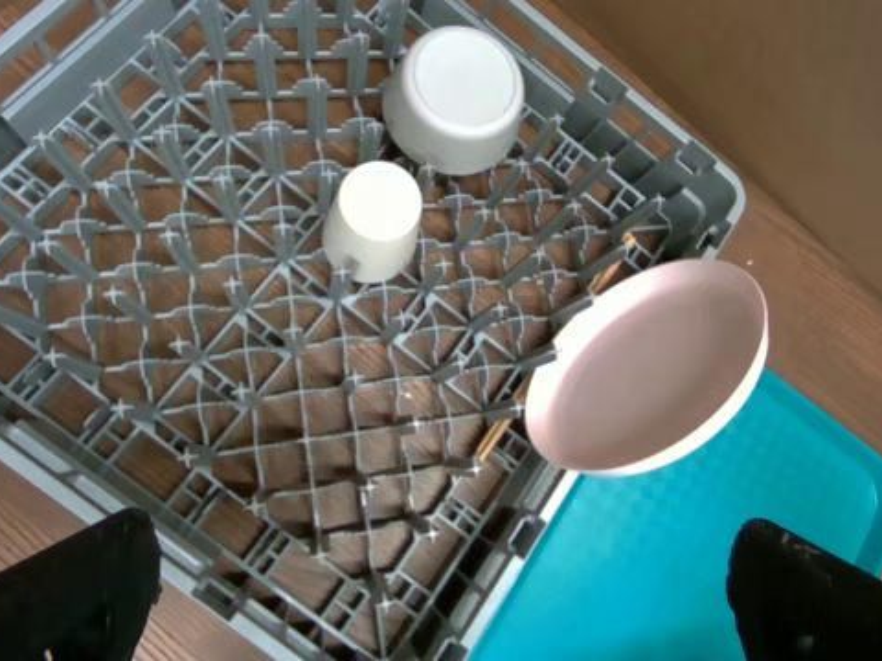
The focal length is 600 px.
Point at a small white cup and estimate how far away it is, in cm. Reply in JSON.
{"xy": [454, 83], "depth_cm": 45.7}
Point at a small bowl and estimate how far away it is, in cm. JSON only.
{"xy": [647, 384], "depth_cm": 41.4}
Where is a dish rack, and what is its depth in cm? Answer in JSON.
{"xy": [307, 498], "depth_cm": 47.0}
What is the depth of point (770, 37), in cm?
50.4
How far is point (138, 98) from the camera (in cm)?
50.2
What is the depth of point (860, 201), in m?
0.564
